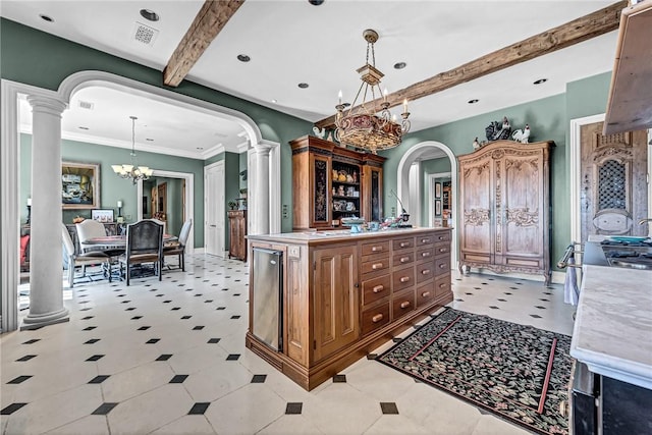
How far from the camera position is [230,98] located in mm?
4430

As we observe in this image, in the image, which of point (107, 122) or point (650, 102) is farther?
point (107, 122)

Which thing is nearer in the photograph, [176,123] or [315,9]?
[315,9]

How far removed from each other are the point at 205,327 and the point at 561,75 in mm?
5503

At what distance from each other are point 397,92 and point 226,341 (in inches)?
158

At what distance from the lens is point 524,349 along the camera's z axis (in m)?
2.36

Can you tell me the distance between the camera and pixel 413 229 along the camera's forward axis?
10.2ft

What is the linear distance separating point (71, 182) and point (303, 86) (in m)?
5.88

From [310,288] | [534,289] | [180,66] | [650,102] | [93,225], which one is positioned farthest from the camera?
[93,225]

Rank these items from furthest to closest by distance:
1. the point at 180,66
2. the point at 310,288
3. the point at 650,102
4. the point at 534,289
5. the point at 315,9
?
the point at 534,289
the point at 180,66
the point at 315,9
the point at 310,288
the point at 650,102

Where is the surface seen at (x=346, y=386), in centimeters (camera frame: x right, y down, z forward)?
(14, 115, 192)

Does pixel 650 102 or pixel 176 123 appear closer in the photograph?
pixel 650 102

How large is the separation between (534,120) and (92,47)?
6.27m

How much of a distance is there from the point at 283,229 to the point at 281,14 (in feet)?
10.9

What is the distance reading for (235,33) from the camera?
9.66ft

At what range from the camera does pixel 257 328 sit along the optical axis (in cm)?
239

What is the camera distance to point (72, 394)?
183cm

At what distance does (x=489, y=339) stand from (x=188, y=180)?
8.20 m

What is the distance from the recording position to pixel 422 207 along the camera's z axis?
8992 millimetres

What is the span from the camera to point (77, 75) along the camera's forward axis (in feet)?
10.0

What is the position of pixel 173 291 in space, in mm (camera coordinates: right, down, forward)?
(-2307, 1126, 4273)

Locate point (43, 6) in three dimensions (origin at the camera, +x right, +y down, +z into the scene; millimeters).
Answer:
(-2572, -1918, 2566)

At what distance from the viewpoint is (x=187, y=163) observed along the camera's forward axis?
26.8 ft
